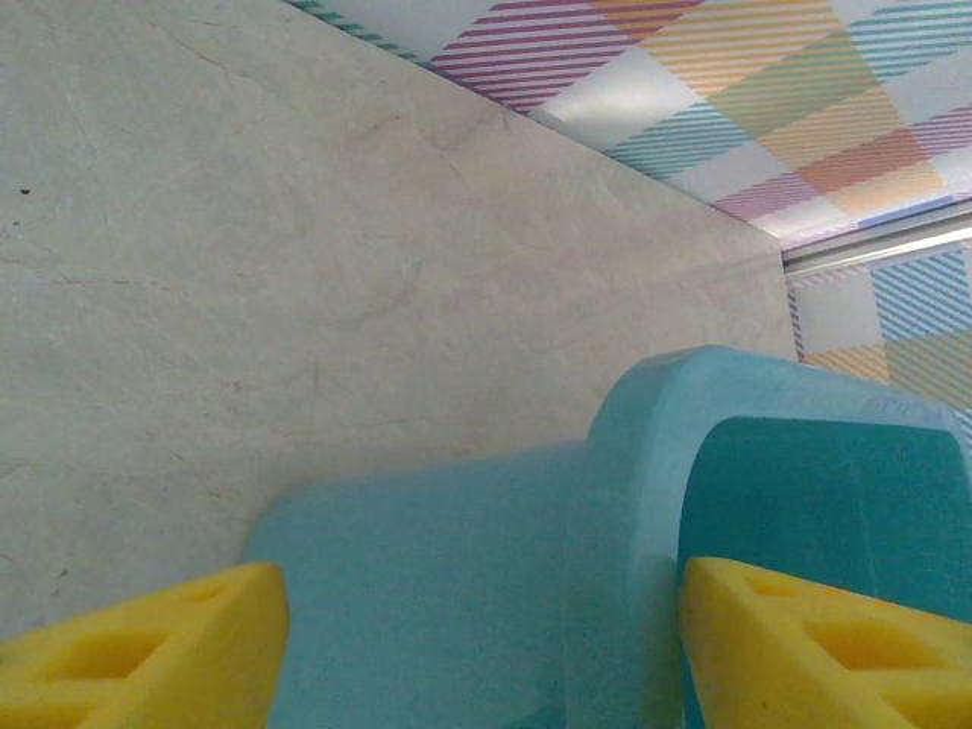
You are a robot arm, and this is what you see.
To be level with the teal plastic bin at pixel (494, 593), the gripper must still advance 28 millimeters.
The alignment correction needed for the teal plastic bin at pixel (494, 593) in the gripper frame is 3 millimeters to the right and 30 millimeters down.
